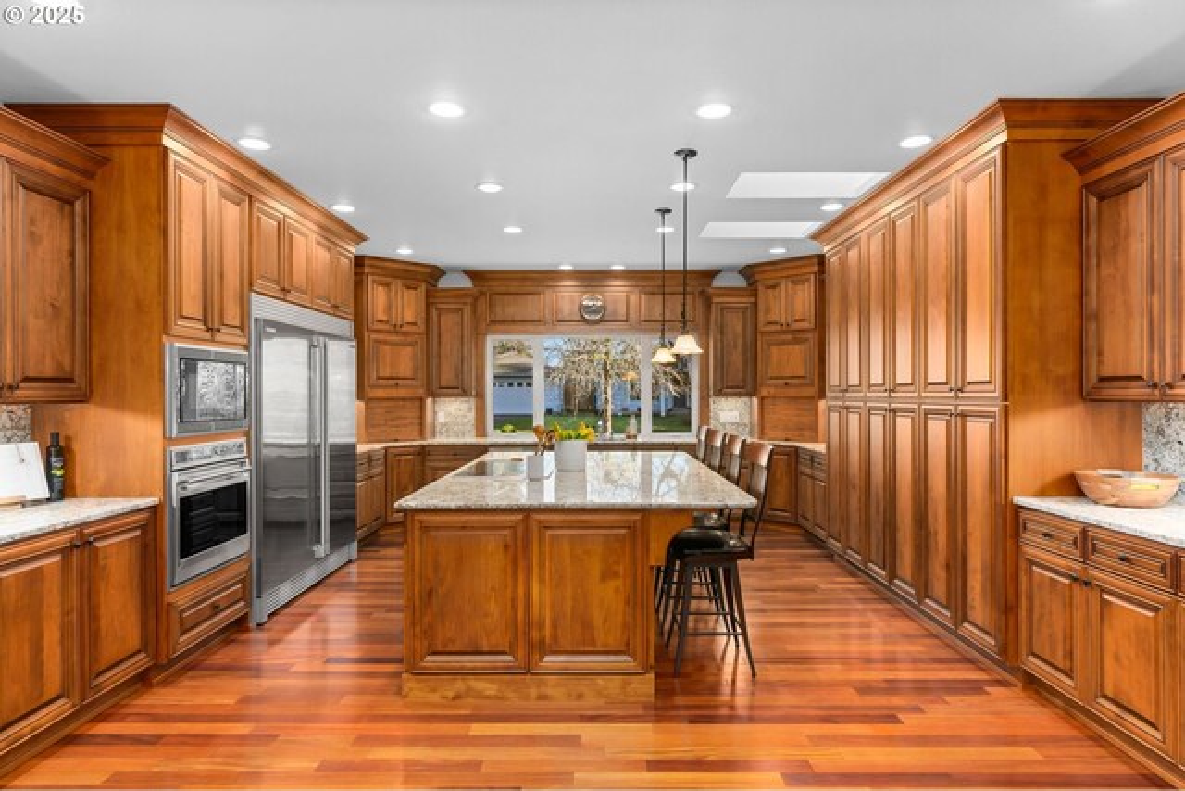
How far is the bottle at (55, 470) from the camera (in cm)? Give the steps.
Edge pixels: (55, 431), (55, 500)
Actual span ≈ 30.5 cm
Apparent span = 500 - 431 = 69 px
Focal length ≈ 760 px
Depth = focal length * actual span / apparent span = 760 * 30.5 / 69 = 335.9 cm
